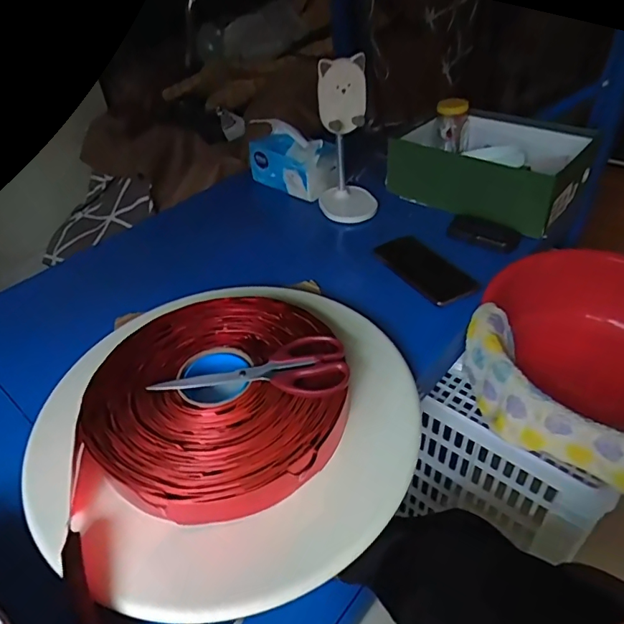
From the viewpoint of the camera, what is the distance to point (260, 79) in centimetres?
124.5

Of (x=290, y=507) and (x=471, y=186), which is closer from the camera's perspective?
(x=290, y=507)

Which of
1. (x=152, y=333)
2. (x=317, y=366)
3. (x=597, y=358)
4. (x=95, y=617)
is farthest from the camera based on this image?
(x=597, y=358)

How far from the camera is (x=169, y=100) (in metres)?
1.485

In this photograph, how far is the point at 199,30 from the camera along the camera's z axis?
1.456 m

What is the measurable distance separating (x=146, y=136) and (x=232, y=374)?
43.48 inches

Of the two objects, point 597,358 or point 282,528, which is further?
point 597,358

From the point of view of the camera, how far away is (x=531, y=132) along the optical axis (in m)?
0.886

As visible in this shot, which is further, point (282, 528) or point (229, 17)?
point (229, 17)

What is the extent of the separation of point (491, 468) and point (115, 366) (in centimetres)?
51.2

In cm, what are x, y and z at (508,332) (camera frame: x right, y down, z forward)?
(26.5, 2.8, 65.2)

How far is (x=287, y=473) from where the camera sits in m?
0.425

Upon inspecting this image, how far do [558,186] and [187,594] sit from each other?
75.7 cm

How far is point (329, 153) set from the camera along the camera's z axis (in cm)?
95.5

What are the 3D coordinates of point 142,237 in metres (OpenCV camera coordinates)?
(-0.427, -0.187, 1.217)

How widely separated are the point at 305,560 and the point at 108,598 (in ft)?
0.530

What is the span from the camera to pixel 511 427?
57.6cm

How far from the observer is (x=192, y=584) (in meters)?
0.398

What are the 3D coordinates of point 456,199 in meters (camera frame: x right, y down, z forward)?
(0.270, -0.211, 0.901)

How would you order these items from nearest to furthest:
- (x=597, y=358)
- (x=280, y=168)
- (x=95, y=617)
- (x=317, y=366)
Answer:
(x=95, y=617), (x=317, y=366), (x=597, y=358), (x=280, y=168)

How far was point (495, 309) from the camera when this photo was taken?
626 millimetres

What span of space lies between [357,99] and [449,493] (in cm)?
66.3

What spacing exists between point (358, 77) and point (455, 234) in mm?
300
